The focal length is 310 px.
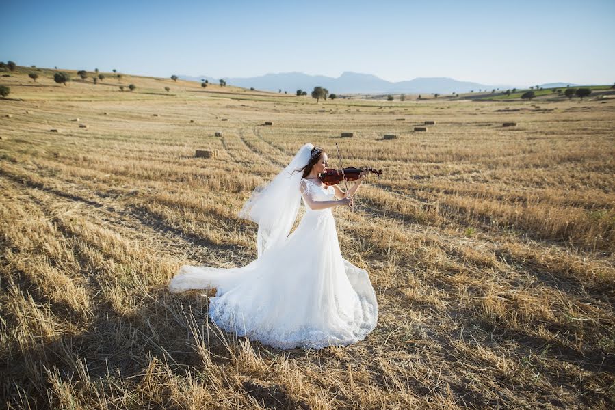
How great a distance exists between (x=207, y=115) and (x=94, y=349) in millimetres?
45790

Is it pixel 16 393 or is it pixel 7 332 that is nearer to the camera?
pixel 16 393

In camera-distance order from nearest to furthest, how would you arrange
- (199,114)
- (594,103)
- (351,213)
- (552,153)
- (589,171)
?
(351,213) → (589,171) → (552,153) → (199,114) → (594,103)

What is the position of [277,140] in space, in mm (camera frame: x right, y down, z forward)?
(-2274, -4883, 23469)

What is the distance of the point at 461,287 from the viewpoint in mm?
5484

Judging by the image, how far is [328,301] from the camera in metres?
4.54

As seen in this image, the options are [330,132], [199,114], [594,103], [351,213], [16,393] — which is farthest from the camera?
[594,103]

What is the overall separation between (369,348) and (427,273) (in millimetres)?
2305

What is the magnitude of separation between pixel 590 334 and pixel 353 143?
1830 centimetres

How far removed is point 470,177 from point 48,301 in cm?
1393

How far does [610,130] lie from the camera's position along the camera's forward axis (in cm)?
2336

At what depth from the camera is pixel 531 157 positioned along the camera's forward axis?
1609cm

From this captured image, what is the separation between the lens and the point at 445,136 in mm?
24859

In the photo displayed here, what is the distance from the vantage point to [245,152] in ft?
62.7

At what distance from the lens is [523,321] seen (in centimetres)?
460

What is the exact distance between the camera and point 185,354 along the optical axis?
4023mm

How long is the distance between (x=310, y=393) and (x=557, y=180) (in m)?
13.4

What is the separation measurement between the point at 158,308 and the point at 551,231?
8785mm

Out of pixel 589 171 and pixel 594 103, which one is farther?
pixel 594 103

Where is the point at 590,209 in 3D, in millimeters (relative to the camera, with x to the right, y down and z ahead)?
(8184, 129, 9000)

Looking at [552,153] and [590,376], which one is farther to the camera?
[552,153]

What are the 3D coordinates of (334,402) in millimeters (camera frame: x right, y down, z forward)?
(291, 2159, 3387)

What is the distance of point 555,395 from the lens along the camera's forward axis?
3.44 metres
